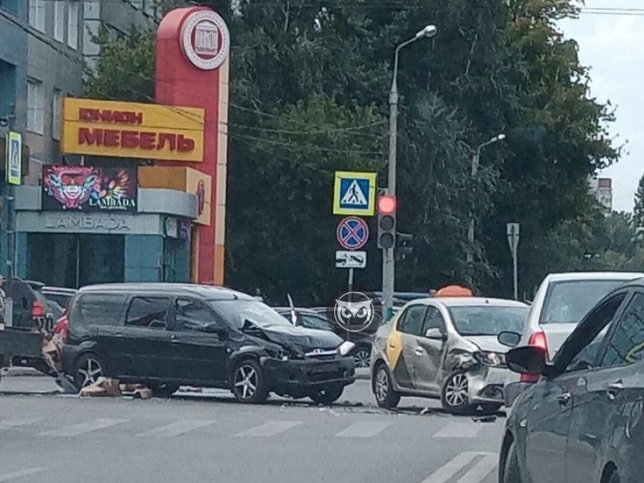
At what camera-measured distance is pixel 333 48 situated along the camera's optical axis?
4953 cm

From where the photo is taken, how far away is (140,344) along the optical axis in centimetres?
2263

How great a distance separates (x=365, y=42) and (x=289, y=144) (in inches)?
254

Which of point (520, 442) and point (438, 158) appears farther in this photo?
point (438, 158)

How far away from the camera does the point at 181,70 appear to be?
43.2 m

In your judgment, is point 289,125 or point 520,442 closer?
point 520,442

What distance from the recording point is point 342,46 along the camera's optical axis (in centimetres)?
4981

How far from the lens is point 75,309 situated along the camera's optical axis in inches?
920

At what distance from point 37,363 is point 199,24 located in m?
20.7

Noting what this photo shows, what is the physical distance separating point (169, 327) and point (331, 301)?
26.2 meters

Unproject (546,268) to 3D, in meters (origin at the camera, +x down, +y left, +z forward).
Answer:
(1.12, -9.39, 64.25)

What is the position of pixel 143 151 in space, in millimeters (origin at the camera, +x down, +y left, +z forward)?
(-2501, 4948, 42756)

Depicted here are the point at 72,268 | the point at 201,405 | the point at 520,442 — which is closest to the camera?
the point at 520,442

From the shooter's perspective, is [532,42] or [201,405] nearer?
[201,405]

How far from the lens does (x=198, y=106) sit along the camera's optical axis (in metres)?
43.1

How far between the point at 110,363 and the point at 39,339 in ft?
4.01

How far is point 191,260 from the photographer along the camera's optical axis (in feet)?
146

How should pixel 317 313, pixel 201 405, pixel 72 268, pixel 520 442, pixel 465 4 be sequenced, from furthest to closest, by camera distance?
1. pixel 465 4
2. pixel 72 268
3. pixel 317 313
4. pixel 201 405
5. pixel 520 442

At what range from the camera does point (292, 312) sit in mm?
30474

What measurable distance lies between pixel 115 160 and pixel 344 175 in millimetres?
15494

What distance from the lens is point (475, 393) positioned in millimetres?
19377

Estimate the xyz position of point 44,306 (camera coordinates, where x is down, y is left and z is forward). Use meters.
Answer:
(1.18, 5.06, 28.05)

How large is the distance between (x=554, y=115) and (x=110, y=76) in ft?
57.3
